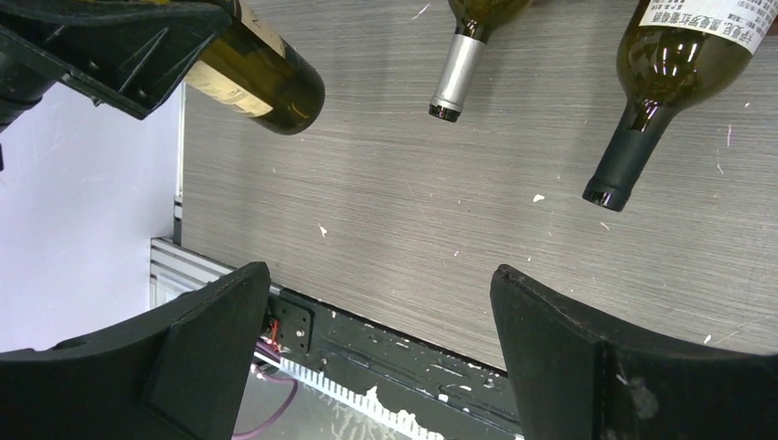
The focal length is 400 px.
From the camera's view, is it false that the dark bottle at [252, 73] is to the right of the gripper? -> yes
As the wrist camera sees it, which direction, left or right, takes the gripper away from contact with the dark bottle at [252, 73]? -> right
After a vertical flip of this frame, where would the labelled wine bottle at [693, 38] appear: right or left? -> right
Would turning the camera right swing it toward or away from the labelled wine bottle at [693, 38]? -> toward
